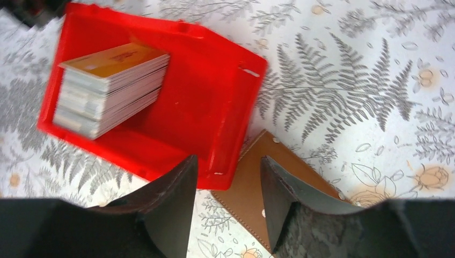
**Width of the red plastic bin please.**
0.119 metres

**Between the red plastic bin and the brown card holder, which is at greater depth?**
the red plastic bin

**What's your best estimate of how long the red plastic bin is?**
0.183 metres

